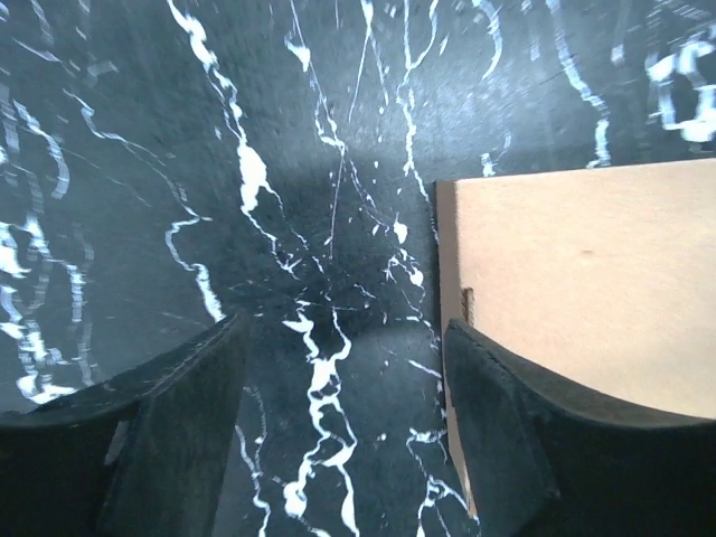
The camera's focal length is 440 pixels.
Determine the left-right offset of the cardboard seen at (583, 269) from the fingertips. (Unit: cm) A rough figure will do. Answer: For the cardboard seen at (583, 269): 9 cm right.
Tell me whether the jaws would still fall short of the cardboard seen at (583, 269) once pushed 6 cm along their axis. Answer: nope
